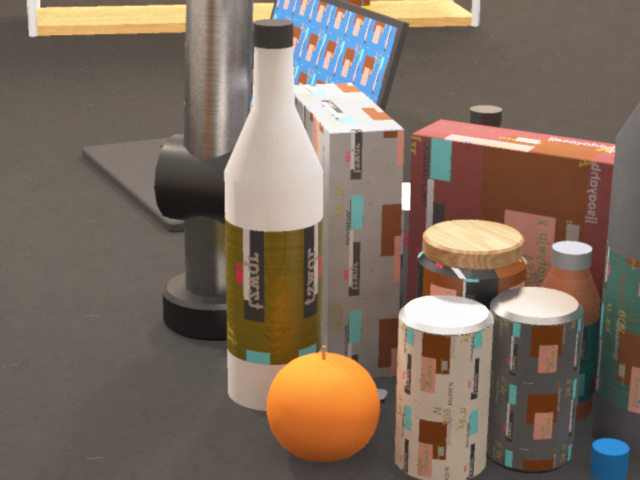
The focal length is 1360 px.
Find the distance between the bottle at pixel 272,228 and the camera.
Approx. 1.02 m.
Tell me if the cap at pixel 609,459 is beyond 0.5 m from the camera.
Yep.
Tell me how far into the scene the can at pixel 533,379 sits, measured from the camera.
Approx. 0.95 m.
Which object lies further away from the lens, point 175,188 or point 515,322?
Point 175,188.
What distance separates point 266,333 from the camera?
Approx. 1.05 m.
